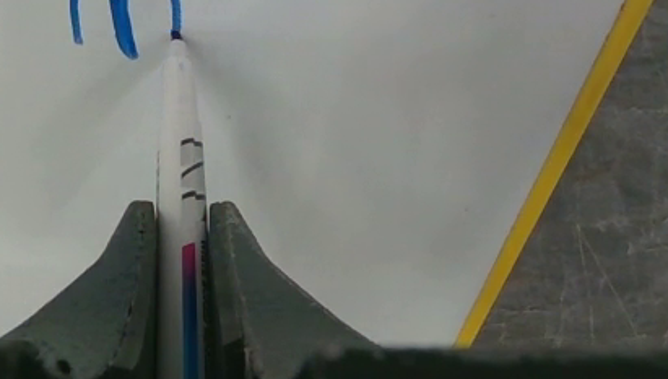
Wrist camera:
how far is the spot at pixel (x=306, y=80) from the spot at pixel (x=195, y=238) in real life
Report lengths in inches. 3.0 inches.
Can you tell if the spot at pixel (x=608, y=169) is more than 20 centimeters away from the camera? Yep.
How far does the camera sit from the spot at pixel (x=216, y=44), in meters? 0.178 meters.
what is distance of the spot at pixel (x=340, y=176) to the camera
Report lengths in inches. 8.4 inches.
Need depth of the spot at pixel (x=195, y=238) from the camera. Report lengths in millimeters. 126 millimeters.
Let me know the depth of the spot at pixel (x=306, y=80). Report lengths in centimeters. 18.8 centimeters.
